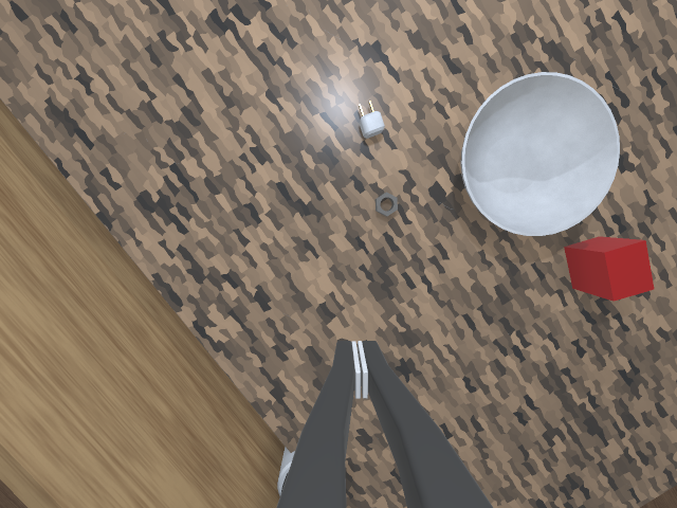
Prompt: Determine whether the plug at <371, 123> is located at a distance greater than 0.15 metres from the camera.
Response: Yes

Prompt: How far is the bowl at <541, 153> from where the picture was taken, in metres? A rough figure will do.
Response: 0.39 metres

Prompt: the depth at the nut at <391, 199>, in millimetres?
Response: 386 millimetres

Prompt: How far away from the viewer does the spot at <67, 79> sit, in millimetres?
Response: 374 millimetres

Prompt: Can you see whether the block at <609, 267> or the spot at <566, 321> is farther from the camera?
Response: The spot at <566, 321>

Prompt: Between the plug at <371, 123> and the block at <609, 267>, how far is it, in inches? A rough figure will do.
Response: 12 inches

